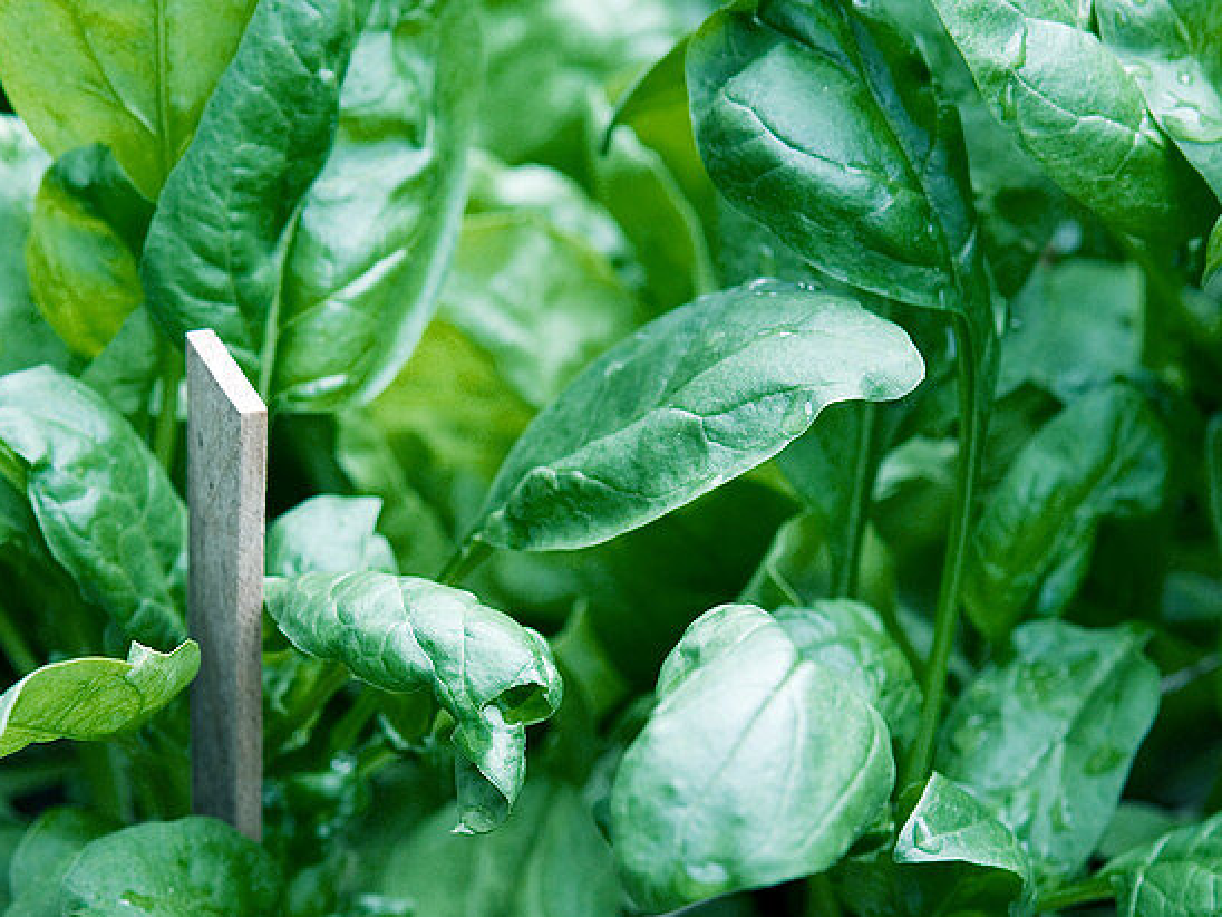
**What distance separates the green stem seen at (951, 561) from the camera, in mm? Answer in JSON.**
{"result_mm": 381}

**distance the wooden plant marker seen at (228, 663) and the green stem seen at (951, 561)
(in mm) Answer in JSON.**
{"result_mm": 96}

**What's the depth to the wooden plant marker, in mm? Answer in JSON.**
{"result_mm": 350}

